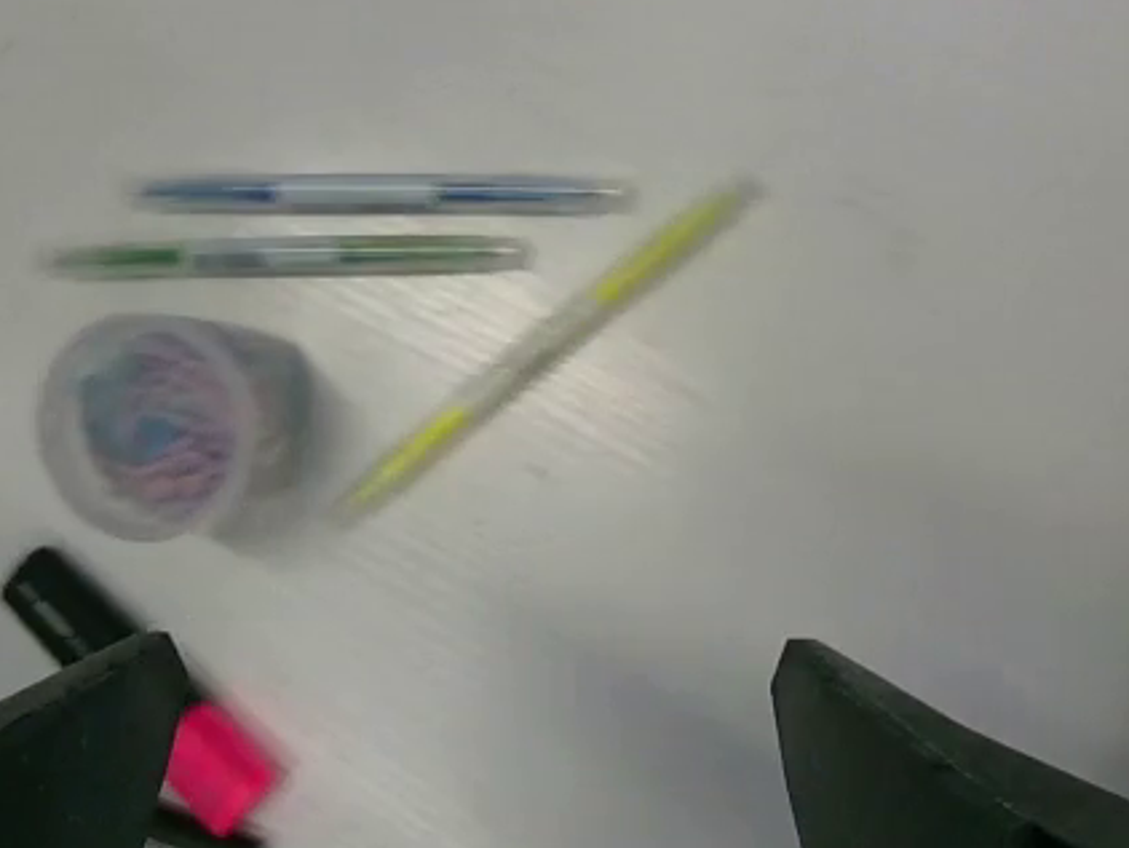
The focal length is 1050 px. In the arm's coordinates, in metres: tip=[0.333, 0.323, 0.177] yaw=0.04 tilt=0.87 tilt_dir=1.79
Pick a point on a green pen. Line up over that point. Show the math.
Green pen: pixel (231, 255)
Where the gripper would land: (610, 584)
Gap right in the picture ≈ -0.114 m
Gap up in the picture ≈ 0.098 m
Picture right, in the arm's axes = (cos(yaw), sin(yaw)) = (cos(0.04), sin(0.04)) = (0.999, 0.040)
Picture up, in the arm's axes = (-sin(yaw), cos(yaw)) = (-0.040, 0.999)
Move = gap right × picture right + gap up × picture up = -0.114 × (0.999, 0.040) + 0.098 × (-0.040, 0.999) = (-0.118, 0.093) m
Target = tip + move = (0.333, 0.323) + (-0.118, 0.093) = (0.215, 0.416) m
Distance to move = √((-0.118)² + 0.093²) = 0.150 m
Lined up to begin with (within 0.02 m)? 0.150 ≥ 0.02, so no
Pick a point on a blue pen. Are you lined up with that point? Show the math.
Blue pen: pixel (218, 193)
Where the gripper would land: (610, 584)
Gap right in the picture ≈ -0.118 m
Gap up in the picture ≈ 0.117 m
Picture right, in the arm's axes = (cos(yaw), sin(yaw)) = (cos(0.04), sin(0.04)) = (0.999, 0.040)
Picture up, in the arm's axes = (-sin(yaw), cos(yaw)) = (-0.040, 0.999)
Move = gap right × picture right + gap up × picture up = -0.118 × (0.999, 0.040) + 0.117 × (-0.040, 0.999) = (-0.123, 0.112) m
Target = tip + move = (0.333, 0.323) + (-0.123, 0.112) = (0.210, 0.435) m
Distance to move = √((-0.123)² + 0.112²) = 0.166 m
Lined up (within 0.02 m)? 0.166 ≥ 0.02, so no
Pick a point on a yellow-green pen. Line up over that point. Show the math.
Yellow-green pen: pixel (699, 220)
Where the gripper would land: (610, 584)
Gap right in the picture ≈ 0.025 m
Gap up in the picture ≈ 0.101 m
Picture right, in the arm's axes = (cos(yaw), sin(yaw)) = (cos(0.04), sin(0.04)) = (0.999, 0.040)
Picture up, in the arm's axes = (-sin(yaw), cos(yaw)) = (-0.040, 0.999)
Move = gap right × picture right + gap up × picture up = 0.025 × (0.999, 0.040) + 0.101 × (-0.040, 0.999) = (0.021, 0.102) m
Target = tip + move = (0.333, 0.323) + (0.021, 0.102) = (0.354, 0.425) m
Distance to move = √(0.021² + 0.102²) = 0.104 m
Lined up to begin with (within 0.02 m)? 0.104 ≥ 0.02, so no
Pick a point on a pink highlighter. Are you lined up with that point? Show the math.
Pink highlighter: pixel (226, 774)
Where the gripper would land: (610, 584)
Gap right in the picture ≈ -0.113 m
Gap up in the picture ≈ -0.059 m
Picture right, in the arm's axes = (cos(yaw), sin(yaw)) = (cos(0.04), sin(0.04)) = (0.999, 0.040)
Picture up, in the arm's axes = (-sin(yaw), cos(yaw)) = (-0.040, 0.999)
Move = gap right × picture right + gap up × picture up = -0.113 × (0.999, 0.040) + (-0.059) × (-0.040, 0.999) = (-0.111, -0.063) m
Target = tip + move = (0.333, 0.323) + (-0.111, -0.063) = (0.222, 0.260) m
Distance to move = √((-0.111)² + (-0.063)²) = 0.128 m
Lined up (within 0.02 m)? 0.128 ≥ 0.02, so no
